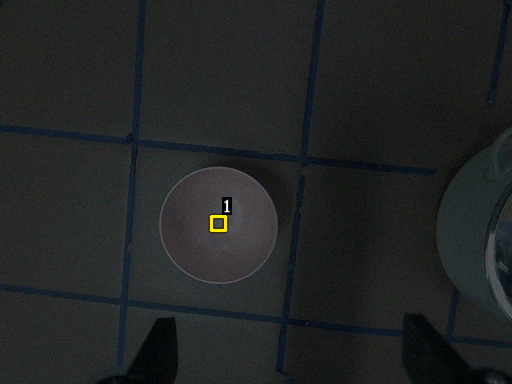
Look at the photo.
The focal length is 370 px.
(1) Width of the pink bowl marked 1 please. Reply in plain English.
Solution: In reality, the pink bowl marked 1 is 148 millimetres wide.
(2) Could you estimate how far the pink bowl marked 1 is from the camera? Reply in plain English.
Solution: Seen from the camera, the pink bowl marked 1 lies at a depth of 521 millimetres.
